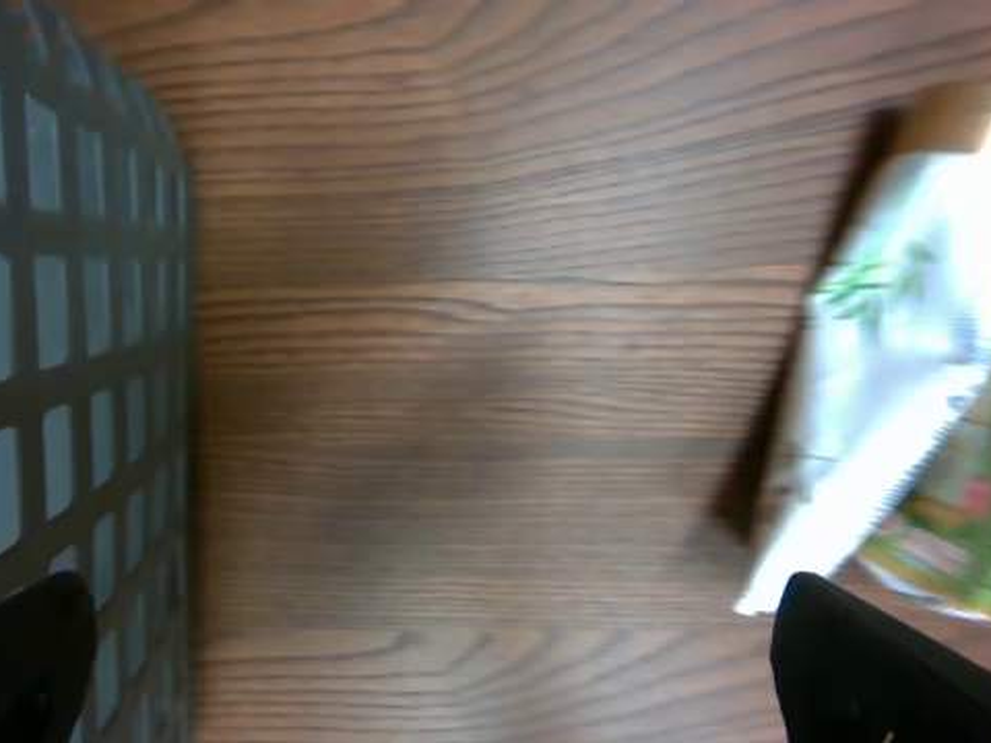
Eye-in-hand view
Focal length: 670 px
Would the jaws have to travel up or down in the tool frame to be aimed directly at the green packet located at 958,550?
Down.
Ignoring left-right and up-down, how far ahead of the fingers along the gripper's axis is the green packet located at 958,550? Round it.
5in.
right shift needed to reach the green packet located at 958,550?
Yes.
